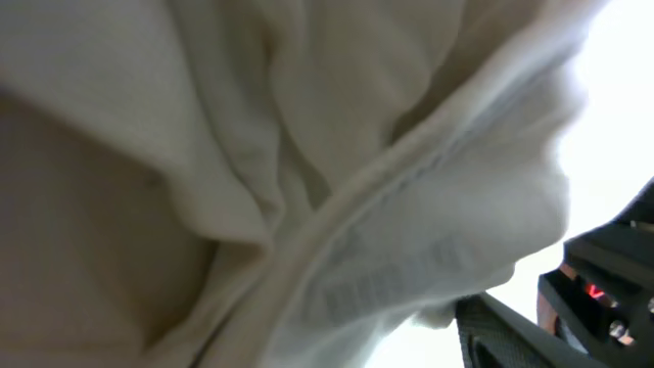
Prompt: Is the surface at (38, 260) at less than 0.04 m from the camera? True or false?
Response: false

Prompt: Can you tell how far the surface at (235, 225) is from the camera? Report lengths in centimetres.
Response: 7.0 cm

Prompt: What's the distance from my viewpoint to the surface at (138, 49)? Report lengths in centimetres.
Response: 5.7 cm

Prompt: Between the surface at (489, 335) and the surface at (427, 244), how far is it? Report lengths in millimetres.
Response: 25 mm

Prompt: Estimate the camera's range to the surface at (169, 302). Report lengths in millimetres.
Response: 73 mm

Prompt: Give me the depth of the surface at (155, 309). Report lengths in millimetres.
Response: 71 mm

